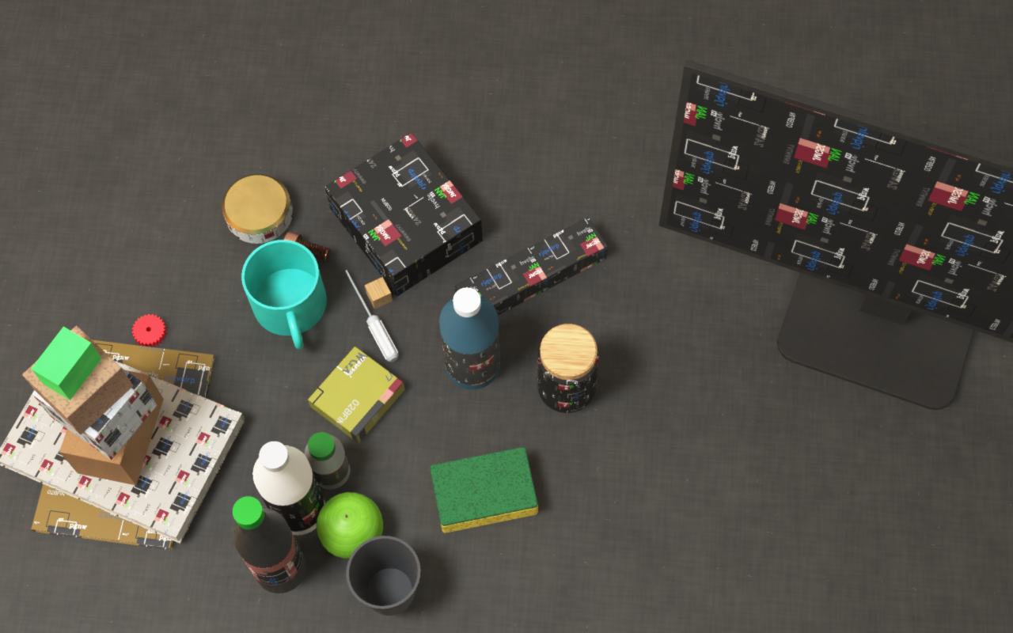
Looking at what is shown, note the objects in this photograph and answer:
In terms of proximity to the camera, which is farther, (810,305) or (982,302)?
(810,305)

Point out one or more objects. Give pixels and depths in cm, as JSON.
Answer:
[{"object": "cup", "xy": [384, 574], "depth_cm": 182.3}, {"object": "monitor", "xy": [849, 229], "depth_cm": 175.3}]

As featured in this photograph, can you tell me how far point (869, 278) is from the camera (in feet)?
6.027

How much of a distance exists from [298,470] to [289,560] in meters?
0.105

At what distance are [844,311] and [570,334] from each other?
14.32 inches

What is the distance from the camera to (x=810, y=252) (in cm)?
183.2

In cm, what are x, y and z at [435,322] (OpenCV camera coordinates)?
(-8.7, 0.7, 195.2)

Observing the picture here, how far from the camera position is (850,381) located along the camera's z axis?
1909 millimetres

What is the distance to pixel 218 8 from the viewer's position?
214.1 centimetres

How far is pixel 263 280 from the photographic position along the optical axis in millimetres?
1973

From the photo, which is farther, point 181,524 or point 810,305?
point 810,305

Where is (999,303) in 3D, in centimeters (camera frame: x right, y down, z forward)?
(55.1, -1.5, 177.6)

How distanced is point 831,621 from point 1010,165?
568 mm

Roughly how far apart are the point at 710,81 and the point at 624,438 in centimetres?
48.4

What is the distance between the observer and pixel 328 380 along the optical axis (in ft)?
6.219

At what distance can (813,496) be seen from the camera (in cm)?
185.6

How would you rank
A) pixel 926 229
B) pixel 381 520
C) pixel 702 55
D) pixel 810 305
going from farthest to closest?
pixel 702 55, pixel 810 305, pixel 381 520, pixel 926 229

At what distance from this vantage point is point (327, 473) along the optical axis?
1.815 m
